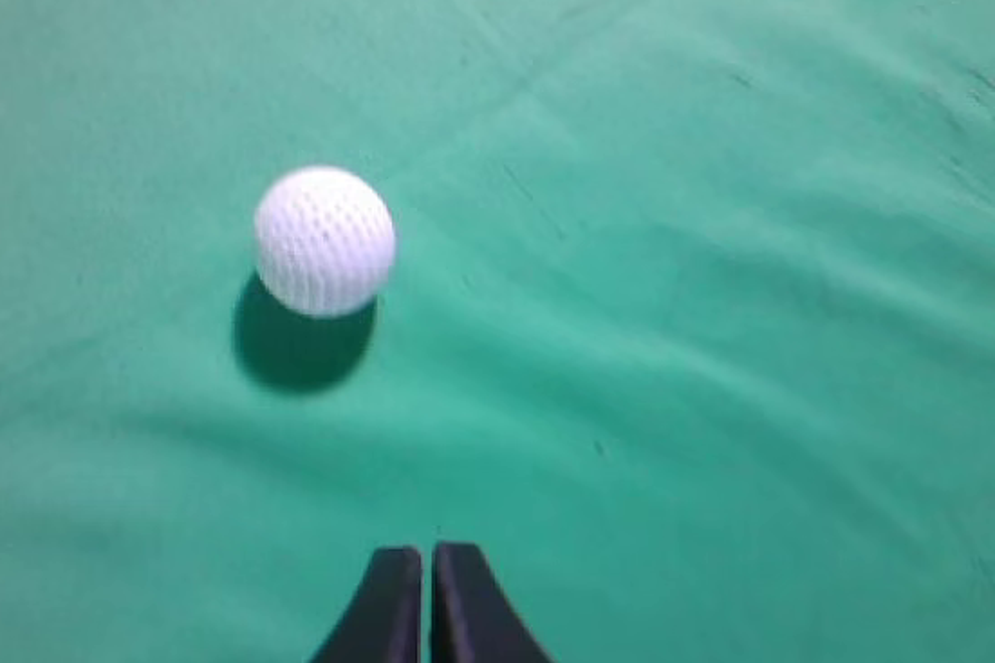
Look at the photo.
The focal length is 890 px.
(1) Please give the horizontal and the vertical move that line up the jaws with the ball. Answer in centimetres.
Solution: Roughly 2.7 cm left and 2.4 cm up.
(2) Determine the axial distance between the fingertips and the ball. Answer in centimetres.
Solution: Roughly 12.4 cm ahead of the tips.
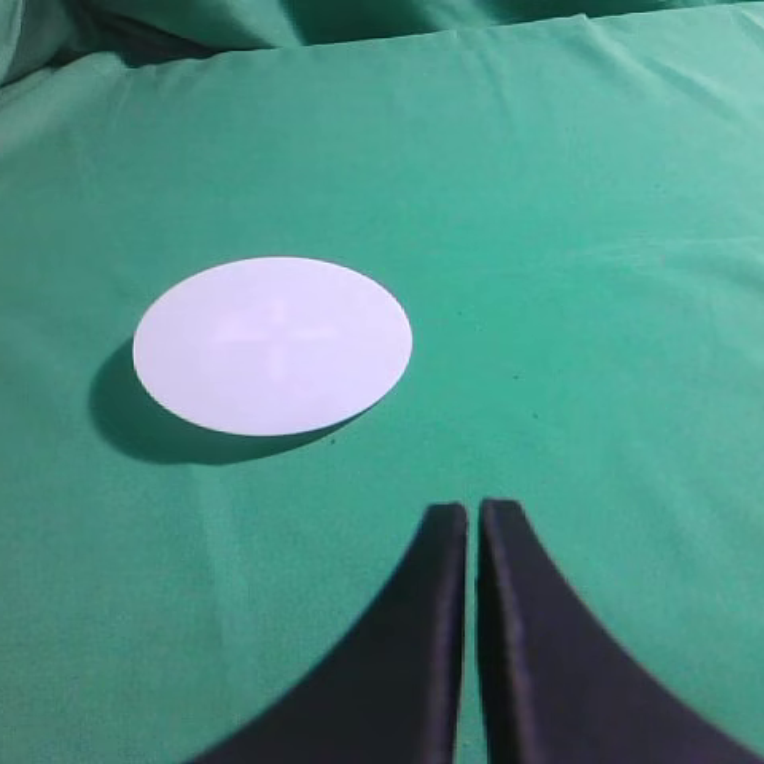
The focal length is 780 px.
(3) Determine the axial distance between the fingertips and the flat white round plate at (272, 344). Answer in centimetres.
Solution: Roughly 21.6 cm ahead of the tips.
